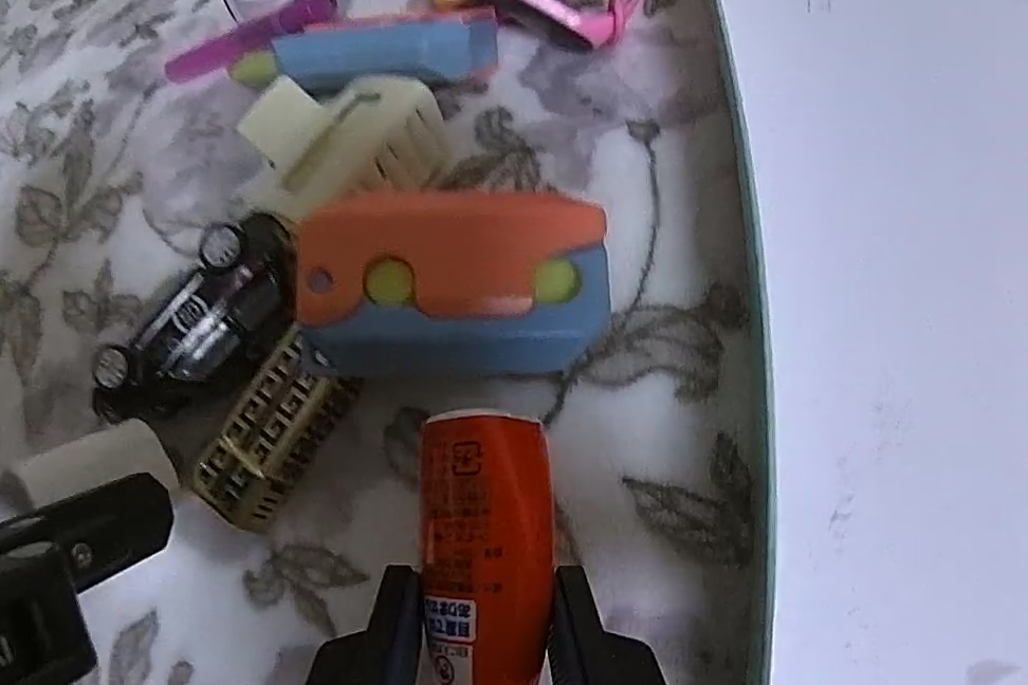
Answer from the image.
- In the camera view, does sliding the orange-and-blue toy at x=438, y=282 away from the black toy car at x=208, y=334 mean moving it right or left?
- right
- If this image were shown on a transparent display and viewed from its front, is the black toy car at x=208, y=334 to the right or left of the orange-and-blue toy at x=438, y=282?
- left
